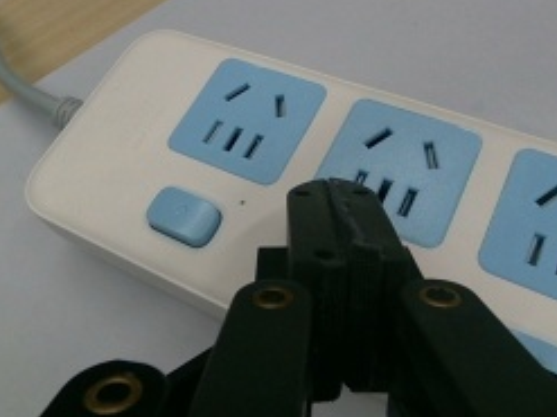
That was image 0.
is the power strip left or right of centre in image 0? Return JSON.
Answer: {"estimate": "right"}
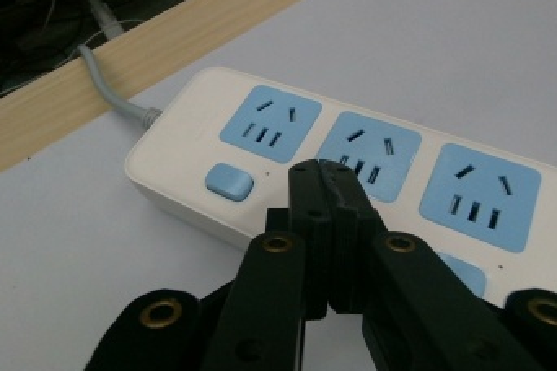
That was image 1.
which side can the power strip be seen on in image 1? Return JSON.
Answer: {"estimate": "left"}
